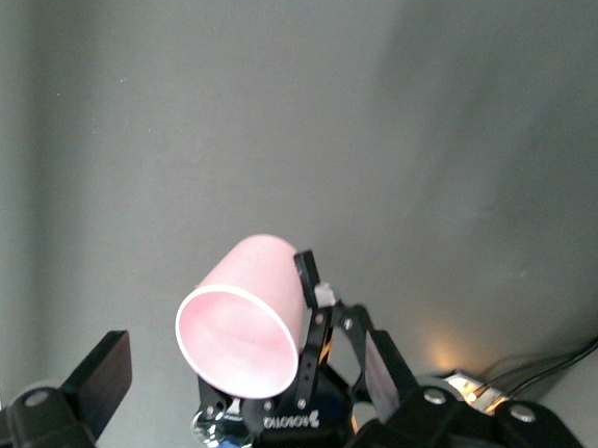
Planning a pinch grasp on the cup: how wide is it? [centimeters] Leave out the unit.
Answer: 7.2
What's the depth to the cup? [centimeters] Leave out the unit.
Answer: 26.8
